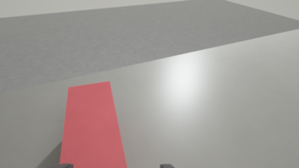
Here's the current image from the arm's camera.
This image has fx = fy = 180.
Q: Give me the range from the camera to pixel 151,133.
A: 11.8in, roughly.
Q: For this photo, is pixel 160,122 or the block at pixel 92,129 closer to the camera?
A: The block at pixel 92,129, by the look of it.
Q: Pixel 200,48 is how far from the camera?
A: Pixel 200,48 sits about 102.1in away.
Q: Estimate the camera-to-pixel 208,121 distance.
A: It's roughly 12.7in from the lens.
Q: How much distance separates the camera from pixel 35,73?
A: Its depth is about 78.8in.
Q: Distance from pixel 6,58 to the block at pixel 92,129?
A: roughly 108.2in
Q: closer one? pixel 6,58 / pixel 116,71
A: Pixel 116,71 is closer to the camera.
